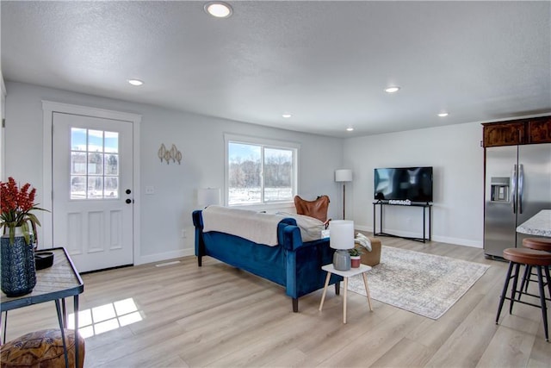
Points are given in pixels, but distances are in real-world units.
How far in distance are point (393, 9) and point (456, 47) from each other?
927 mm

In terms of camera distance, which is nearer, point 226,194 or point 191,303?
point 191,303

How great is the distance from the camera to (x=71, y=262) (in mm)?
1732

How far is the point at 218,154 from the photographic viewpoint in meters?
5.20

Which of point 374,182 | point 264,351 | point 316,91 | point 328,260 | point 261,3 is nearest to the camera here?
point 261,3

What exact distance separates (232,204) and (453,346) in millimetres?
4004

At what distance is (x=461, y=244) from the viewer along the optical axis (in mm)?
5707

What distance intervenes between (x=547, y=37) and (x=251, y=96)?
291cm

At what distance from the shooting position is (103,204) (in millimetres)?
4027

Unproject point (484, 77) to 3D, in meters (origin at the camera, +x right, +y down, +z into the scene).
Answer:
(2.23, -1.14, 3.11)

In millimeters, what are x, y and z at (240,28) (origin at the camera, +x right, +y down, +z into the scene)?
(-256, -1144, 2135)

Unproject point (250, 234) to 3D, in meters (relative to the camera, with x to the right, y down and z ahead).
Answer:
(-0.27, 0.55, 3.17)

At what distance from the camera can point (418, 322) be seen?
8.55 feet

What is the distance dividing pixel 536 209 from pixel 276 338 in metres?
4.44

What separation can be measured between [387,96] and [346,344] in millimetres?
3011

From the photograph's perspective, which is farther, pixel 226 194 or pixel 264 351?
pixel 226 194

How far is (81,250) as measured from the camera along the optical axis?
386 centimetres

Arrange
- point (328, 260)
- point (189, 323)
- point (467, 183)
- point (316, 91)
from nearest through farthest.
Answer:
point (189, 323) < point (328, 260) < point (316, 91) < point (467, 183)

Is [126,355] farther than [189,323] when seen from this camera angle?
No

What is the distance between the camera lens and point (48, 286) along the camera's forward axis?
4.50 ft

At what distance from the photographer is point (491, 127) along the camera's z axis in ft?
15.6

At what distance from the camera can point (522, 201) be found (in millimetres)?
4453

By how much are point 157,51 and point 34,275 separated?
196 cm
